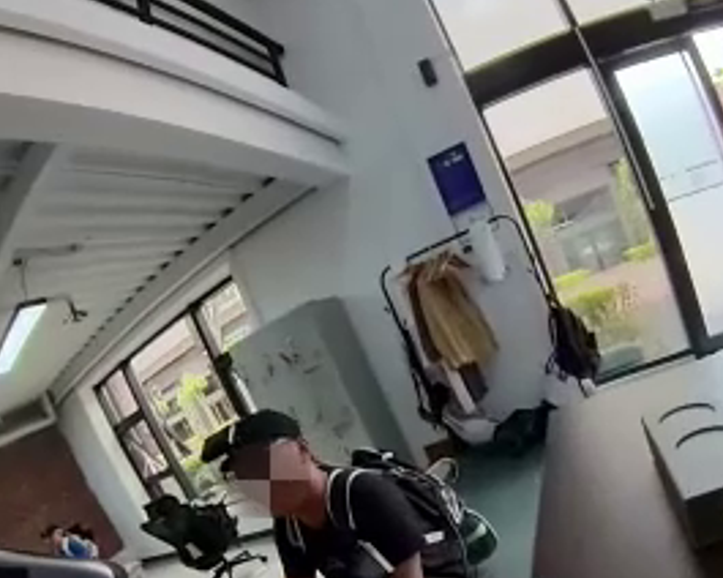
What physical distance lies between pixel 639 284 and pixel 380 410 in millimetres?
2193

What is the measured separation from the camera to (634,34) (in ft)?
8.119

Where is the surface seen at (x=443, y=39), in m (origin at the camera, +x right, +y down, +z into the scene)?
(0.472, -1.832, 2.920)

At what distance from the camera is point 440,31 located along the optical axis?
293.9 cm

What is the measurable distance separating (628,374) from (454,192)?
1.886m

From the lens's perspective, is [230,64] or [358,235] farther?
[358,235]

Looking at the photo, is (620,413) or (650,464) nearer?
(650,464)

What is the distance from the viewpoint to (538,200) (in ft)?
9.472

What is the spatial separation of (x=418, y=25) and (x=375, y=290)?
1.994 m

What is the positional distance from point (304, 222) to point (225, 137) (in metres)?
1.290

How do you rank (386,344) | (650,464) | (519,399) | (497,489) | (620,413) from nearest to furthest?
(650,464), (620,413), (497,489), (519,399), (386,344)

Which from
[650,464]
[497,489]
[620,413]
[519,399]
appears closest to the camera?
[650,464]

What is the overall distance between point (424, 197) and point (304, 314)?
116.8 cm

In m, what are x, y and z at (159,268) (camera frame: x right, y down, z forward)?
(-1.947, -0.245, 4.195)

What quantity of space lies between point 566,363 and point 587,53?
228.4cm

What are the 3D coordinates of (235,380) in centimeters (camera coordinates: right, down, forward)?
(-132.0, 89.2, 439.5)

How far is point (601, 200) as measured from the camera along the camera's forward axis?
8.798ft

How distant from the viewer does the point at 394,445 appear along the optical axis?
305.1 centimetres

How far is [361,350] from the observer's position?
3.277m

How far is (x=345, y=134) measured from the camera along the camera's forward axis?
3.280 metres

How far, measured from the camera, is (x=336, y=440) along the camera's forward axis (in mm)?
2993

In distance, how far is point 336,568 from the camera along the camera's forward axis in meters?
0.930

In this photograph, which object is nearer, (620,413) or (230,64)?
(620,413)
